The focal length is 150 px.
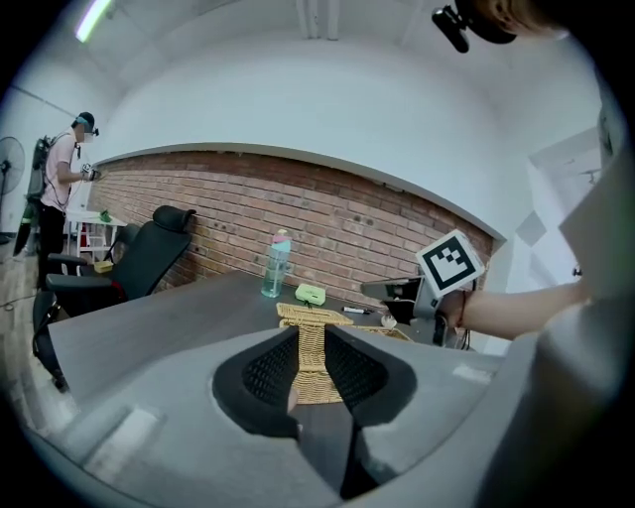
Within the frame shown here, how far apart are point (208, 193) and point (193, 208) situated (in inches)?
5.93

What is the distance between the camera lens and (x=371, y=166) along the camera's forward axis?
643 mm

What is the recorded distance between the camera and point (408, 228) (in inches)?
30.85

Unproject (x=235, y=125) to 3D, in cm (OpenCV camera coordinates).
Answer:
(-47.2, -74.1, 64.9)

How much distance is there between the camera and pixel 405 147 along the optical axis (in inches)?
24.76

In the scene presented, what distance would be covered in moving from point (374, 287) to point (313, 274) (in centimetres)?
58.7

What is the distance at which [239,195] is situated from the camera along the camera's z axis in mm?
803

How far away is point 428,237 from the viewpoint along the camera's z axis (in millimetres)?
782

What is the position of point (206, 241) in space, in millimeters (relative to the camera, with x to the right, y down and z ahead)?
(-691, -69, 816)

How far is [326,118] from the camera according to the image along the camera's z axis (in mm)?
635

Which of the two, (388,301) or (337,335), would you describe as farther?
(388,301)

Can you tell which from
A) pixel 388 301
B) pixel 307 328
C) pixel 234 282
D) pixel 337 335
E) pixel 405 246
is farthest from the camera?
pixel 405 246

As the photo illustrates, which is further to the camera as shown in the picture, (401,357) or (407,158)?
(407,158)

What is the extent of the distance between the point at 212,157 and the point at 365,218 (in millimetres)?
1083

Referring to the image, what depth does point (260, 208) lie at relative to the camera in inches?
31.57

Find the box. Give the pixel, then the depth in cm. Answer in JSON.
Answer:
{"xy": [310, 368], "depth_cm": 17.5}

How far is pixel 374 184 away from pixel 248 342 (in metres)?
0.91

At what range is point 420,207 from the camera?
2.546 ft
